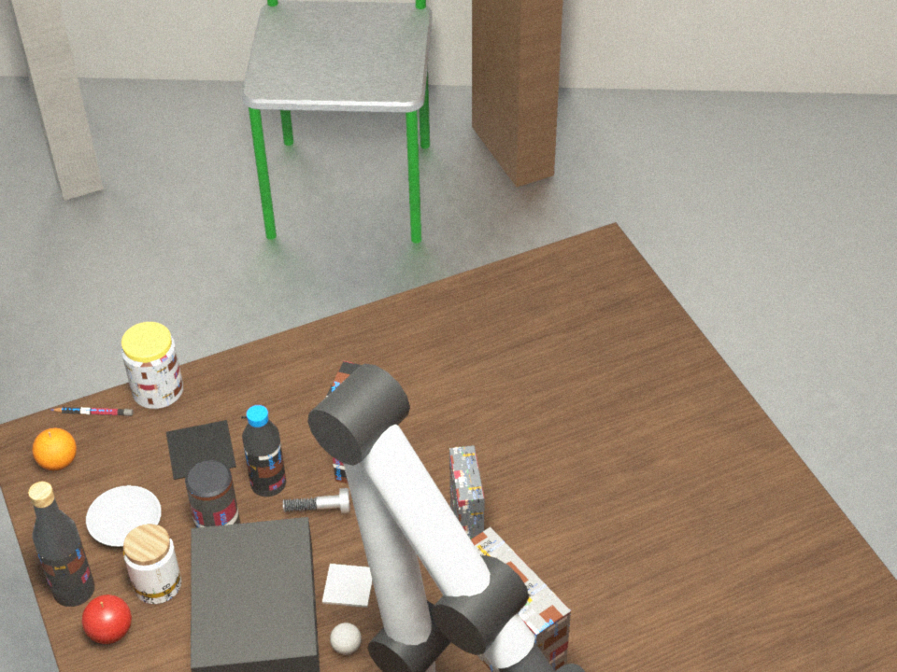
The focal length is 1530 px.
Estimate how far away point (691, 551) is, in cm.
221.4
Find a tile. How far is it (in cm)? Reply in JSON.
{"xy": [348, 585], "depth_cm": 217.5}
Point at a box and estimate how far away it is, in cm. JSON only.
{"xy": [253, 598], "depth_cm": 208.7}
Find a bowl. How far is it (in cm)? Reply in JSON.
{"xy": [121, 513], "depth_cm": 226.8}
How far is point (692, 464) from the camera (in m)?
2.323
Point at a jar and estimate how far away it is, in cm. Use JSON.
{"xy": [151, 564], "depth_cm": 209.4}
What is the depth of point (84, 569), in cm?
213.1
